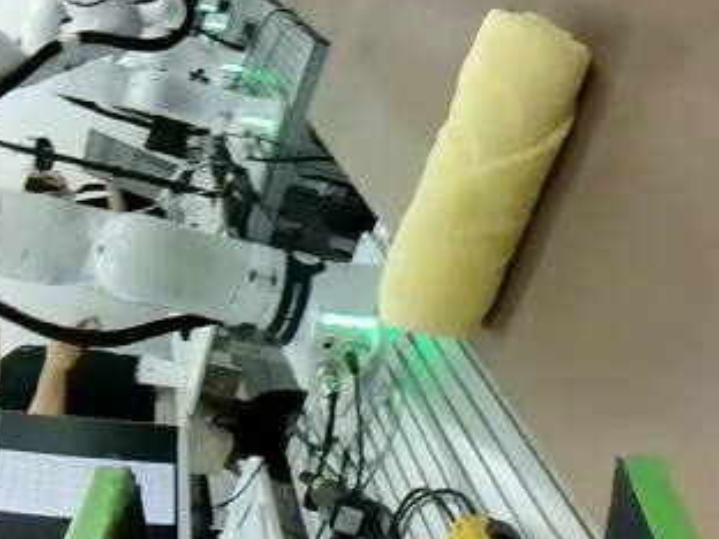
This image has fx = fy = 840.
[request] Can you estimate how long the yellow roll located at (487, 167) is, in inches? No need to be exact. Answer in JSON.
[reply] {"answer_in": 9}
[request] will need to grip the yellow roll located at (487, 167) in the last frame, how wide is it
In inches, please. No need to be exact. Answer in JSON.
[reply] {"answer_in": 3}
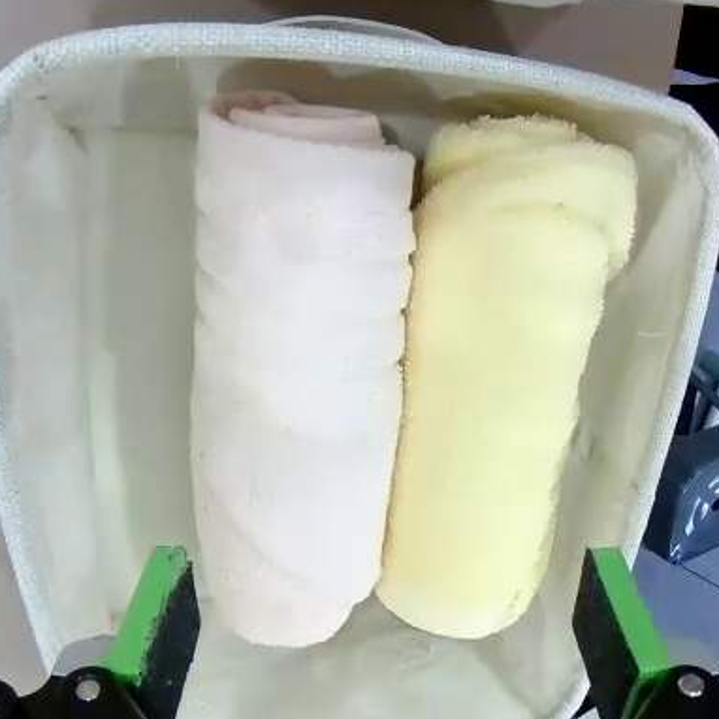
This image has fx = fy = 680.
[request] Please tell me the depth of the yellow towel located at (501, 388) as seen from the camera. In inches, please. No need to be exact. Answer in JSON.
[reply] {"answer_in": 9}
